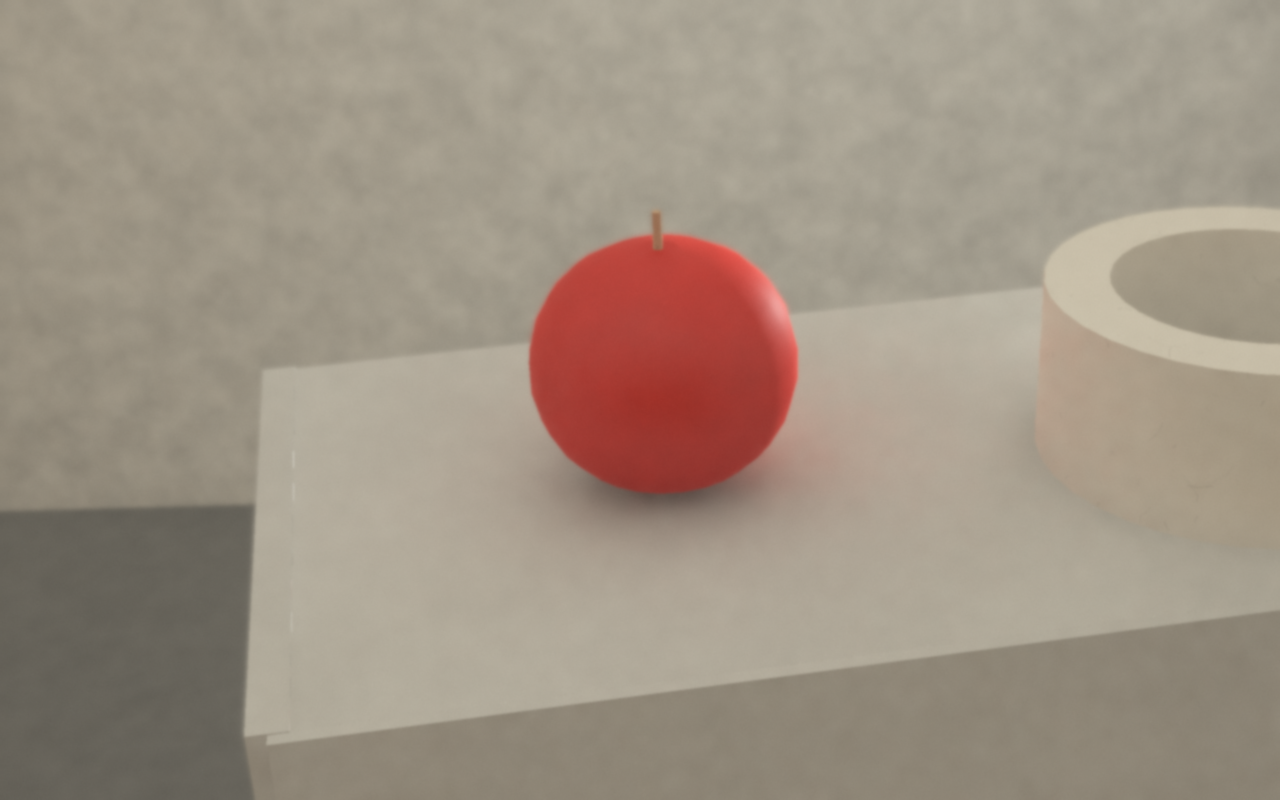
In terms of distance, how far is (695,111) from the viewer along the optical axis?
288.7 cm

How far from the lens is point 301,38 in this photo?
9.352 ft

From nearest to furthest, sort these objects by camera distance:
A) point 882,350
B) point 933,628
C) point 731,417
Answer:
point 933,628 < point 731,417 < point 882,350

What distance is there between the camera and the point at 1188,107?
286.3 cm

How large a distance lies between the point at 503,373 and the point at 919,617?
0.179m

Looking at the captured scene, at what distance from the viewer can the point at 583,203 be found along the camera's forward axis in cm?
296.1

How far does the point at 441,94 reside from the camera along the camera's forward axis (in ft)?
9.466

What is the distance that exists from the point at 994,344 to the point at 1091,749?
0.161 metres

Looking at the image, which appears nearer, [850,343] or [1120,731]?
[1120,731]

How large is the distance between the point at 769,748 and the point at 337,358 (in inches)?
107.40

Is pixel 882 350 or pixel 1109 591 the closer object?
pixel 1109 591

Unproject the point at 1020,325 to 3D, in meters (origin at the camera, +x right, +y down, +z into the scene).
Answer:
(0.120, -0.023, 0.581)

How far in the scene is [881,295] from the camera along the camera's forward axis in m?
3.020

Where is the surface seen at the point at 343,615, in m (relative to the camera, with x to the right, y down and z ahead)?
(-0.072, 0.053, 0.450)

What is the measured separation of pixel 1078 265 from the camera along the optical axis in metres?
0.500

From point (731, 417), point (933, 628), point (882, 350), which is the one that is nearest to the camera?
point (933, 628)

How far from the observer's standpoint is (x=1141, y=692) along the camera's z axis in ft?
1.438

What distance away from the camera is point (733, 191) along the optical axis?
294.5cm

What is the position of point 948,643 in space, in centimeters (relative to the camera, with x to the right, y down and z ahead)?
(7.2, 5.6, 42.8)

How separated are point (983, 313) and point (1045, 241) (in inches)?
96.52

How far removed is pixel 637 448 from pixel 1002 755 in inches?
4.57

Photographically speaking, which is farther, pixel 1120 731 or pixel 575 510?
pixel 575 510

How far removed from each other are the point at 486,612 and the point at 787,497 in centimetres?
9.1
